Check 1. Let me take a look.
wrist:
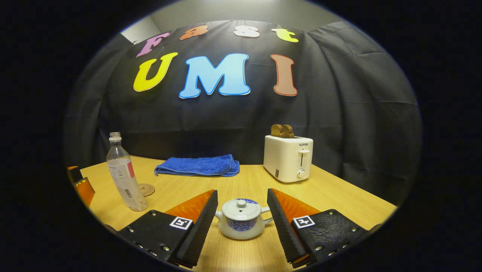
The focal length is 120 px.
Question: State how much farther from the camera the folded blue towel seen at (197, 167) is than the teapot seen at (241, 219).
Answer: Around 0.325m, I think.

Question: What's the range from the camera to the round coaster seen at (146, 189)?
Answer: Close to 0.250m.

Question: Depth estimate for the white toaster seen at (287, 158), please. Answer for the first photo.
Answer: It's roughly 0.349m from the lens.

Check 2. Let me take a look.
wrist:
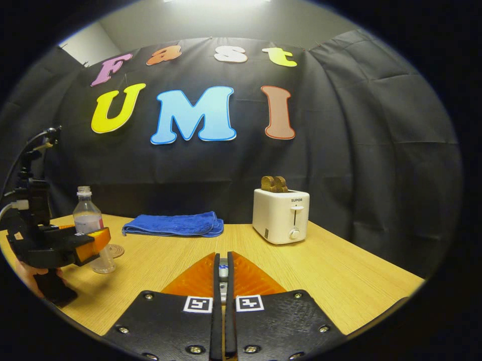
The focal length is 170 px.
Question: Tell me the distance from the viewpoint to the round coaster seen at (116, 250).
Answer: It's about 0.284m away.

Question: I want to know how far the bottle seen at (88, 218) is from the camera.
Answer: Its depth is about 0.166m.

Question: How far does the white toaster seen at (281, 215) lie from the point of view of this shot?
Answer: That's 0.412m.

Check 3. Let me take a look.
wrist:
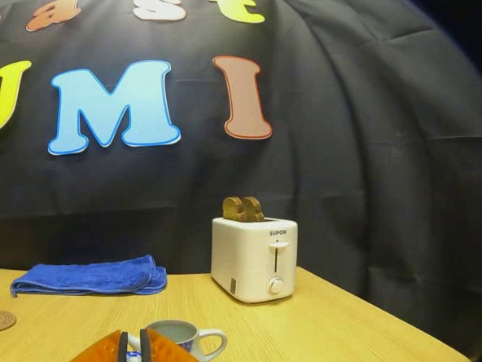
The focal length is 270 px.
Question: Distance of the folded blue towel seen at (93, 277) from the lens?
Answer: Around 0.463m.

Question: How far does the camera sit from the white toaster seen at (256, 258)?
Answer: Roughly 0.446m from the viewpoint.

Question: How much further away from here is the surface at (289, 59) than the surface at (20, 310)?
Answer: Looks like 0.581m.

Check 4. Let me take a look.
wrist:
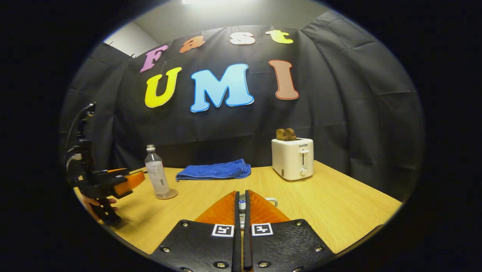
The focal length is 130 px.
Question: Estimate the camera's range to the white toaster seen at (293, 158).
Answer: Looks like 0.395m.

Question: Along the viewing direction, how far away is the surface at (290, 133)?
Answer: About 0.479m from the camera.

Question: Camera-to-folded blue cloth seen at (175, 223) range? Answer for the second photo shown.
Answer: The depth is 0.495m.

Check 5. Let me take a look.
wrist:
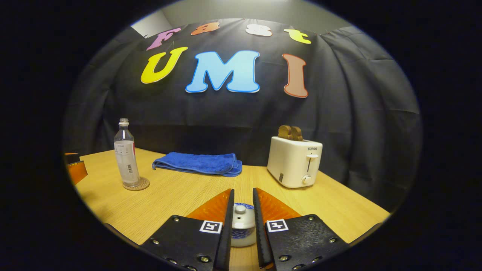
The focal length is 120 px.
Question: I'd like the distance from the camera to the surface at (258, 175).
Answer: Estimated at 0.438m.

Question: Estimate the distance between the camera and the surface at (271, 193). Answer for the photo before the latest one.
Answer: 0.343m, roughly.

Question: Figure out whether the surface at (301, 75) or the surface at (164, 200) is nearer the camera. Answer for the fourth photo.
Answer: The surface at (164, 200), it seems.

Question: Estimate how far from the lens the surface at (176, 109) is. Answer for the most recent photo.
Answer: Approximately 0.516m.

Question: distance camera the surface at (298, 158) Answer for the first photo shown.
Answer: Estimated at 0.342m.

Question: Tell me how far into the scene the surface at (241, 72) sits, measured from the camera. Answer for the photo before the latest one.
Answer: Close to 0.635m.

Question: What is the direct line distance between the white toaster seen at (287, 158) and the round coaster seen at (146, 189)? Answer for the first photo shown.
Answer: Just about 0.459m.

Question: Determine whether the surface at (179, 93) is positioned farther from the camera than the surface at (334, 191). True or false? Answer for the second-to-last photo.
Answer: True.

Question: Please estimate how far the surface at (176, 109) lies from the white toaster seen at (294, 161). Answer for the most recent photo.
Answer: About 0.563m.

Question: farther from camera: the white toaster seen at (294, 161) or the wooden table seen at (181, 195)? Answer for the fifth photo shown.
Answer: the white toaster

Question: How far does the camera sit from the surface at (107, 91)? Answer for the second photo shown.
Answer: I'd estimate 0.521m.

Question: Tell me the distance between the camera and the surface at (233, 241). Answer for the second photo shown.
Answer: 0.458m, roughly.

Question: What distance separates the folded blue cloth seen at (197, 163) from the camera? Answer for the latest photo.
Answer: 0.433m or so.

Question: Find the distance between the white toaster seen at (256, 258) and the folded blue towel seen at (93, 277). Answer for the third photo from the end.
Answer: Best guess: 0.358m.

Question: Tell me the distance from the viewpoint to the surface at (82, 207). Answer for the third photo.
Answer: Close to 0.560m.

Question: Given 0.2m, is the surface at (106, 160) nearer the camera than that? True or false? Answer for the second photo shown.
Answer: False.

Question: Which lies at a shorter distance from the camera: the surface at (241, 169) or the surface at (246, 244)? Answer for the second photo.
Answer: Going with the surface at (246, 244).

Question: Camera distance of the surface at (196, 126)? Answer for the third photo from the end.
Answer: Approximately 0.693m.

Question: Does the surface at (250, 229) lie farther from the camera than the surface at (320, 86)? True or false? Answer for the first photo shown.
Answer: False.

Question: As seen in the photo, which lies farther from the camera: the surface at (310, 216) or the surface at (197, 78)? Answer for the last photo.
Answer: The surface at (197, 78), I'd say.

